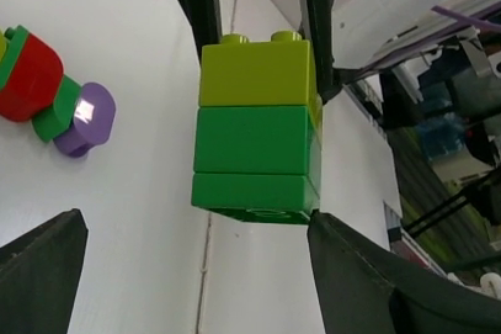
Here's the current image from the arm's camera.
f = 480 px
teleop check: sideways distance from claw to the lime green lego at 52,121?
4.8 in to the left.
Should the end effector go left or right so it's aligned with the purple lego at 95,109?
Left.
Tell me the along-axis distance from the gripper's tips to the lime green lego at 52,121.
7.6 in.
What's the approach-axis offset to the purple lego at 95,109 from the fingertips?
8.8 in.
